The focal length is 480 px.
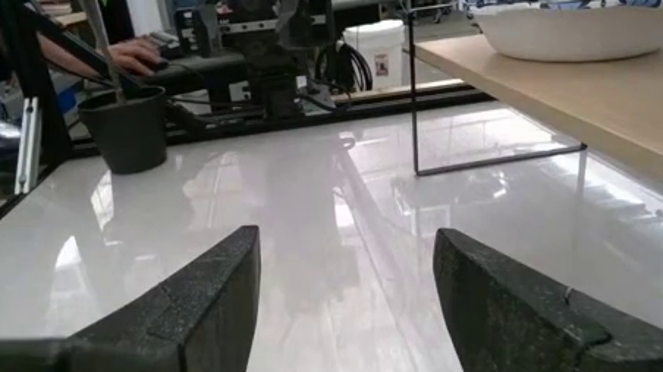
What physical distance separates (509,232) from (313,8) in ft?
1.11

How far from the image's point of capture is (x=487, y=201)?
47.4cm

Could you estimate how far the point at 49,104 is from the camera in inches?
25.59

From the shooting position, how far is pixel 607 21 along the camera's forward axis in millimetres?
313

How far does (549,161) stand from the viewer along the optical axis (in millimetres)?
547

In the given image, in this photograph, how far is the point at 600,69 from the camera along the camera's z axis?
32.0 centimetres

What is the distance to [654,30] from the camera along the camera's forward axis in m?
0.32

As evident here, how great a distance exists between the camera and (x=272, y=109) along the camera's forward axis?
75.9 centimetres

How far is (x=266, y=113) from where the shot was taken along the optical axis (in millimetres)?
763

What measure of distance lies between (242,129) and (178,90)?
0.449 feet

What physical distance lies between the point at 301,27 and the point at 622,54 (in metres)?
0.35

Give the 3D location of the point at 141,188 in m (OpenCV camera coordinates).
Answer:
(-0.242, 0.003, 0.589)

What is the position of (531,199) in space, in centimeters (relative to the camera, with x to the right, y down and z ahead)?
(19.1, 1.3, 46.9)

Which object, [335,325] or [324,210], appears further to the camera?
[324,210]

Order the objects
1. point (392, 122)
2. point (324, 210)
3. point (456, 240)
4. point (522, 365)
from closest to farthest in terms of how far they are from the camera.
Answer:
point (522, 365) < point (456, 240) < point (324, 210) < point (392, 122)

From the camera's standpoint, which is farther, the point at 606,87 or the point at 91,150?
the point at 91,150

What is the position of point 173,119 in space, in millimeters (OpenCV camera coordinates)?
(-257, -108, 751)

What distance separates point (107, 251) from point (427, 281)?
0.31 meters

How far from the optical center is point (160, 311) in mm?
67

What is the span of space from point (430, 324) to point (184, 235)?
265 mm

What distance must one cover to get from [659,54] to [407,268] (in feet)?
0.76

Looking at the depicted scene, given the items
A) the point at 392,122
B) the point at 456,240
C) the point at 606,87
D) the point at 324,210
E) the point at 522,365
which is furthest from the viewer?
the point at 392,122

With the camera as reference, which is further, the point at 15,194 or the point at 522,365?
the point at 15,194
